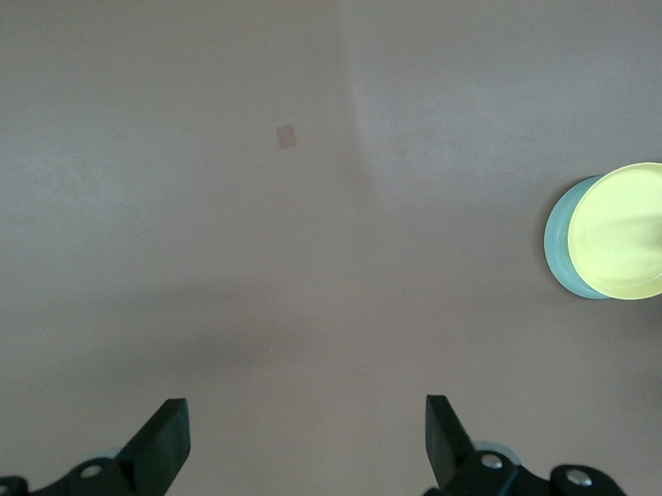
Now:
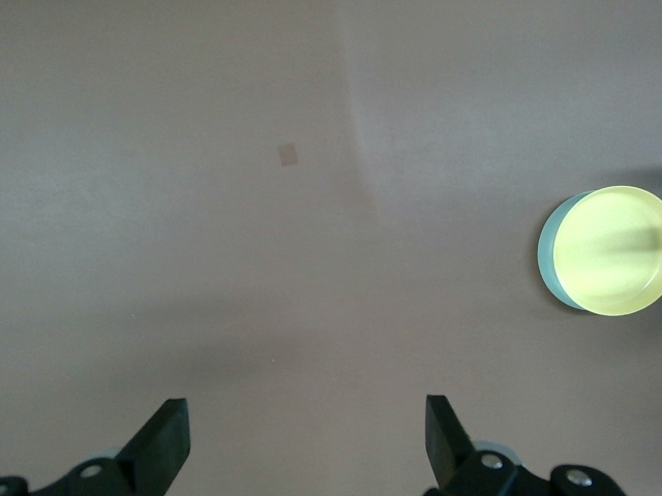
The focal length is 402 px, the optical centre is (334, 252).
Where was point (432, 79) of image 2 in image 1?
[438, 56]
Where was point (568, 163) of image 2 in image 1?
[578, 145]
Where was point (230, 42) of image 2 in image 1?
[224, 17]
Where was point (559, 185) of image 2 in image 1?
[568, 168]
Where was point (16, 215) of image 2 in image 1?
[3, 200]
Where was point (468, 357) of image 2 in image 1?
[472, 346]
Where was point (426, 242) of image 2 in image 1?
[430, 228]
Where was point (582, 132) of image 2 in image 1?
[594, 113]
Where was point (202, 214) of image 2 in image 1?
[197, 199]
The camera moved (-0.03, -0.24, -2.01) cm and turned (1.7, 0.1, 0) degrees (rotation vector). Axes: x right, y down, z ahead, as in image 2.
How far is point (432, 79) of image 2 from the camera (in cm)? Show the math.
In image 1: (438, 56)
Lens distortion: small
Corrected for the turn = (438, 56) rotated by (-1.7, -0.1, 0) degrees = (436, 71)
Shift in y = 71 - 79 = -8 px, too small to triangulate
Estimated depth ~ 56.8 cm
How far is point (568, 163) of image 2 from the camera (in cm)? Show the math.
In image 1: (578, 145)
Lens distortion: small
Corrected for the turn = (578, 145) rotated by (-1.7, -0.1, 0) degrees = (575, 158)
Shift in x = 575 - 568 = 7 px, too small to triangulate
Estimated depth ~ 58.4 cm
